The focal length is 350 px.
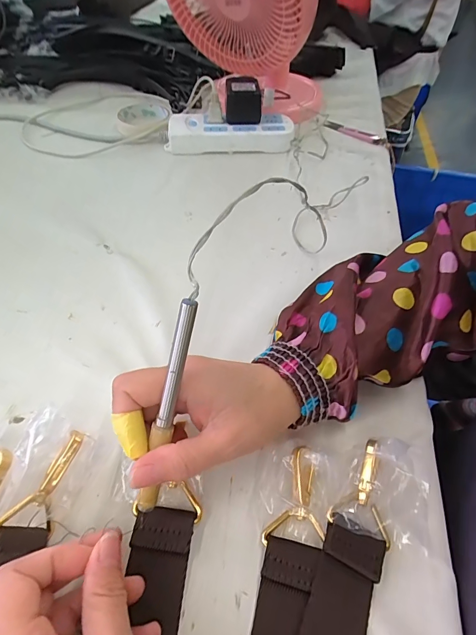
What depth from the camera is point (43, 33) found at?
0.671 metres

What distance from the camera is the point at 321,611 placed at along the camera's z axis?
0.623ft

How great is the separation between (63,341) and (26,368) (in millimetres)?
35

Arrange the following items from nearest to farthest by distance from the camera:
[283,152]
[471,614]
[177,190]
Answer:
1. [471,614]
2. [177,190]
3. [283,152]

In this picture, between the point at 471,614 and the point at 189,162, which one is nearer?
the point at 471,614

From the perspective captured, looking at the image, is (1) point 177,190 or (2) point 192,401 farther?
(1) point 177,190

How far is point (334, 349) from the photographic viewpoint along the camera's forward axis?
0.770ft

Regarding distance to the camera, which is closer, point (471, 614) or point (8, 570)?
point (8, 570)

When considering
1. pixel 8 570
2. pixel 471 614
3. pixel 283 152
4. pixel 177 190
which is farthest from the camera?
pixel 283 152

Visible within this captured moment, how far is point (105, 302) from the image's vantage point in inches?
13.22

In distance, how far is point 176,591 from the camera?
7.94 inches

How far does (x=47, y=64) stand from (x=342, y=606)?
2.820ft

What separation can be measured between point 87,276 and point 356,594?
329mm

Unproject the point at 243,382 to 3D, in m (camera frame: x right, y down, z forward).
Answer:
(0.003, 0.039, 0.209)

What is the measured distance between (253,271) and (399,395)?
180 mm

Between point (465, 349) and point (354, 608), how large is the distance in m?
0.190

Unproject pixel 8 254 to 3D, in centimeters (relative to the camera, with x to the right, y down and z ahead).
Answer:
(-24.1, -6.6, 36.9)

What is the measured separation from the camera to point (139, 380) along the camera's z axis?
0.190m

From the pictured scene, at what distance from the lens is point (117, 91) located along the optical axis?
2.145ft

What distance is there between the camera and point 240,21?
0.500 meters

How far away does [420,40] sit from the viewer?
953mm

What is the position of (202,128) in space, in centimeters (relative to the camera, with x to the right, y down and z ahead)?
(-5.2, -27.6, 51.6)

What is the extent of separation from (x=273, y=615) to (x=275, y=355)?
0.144 metres
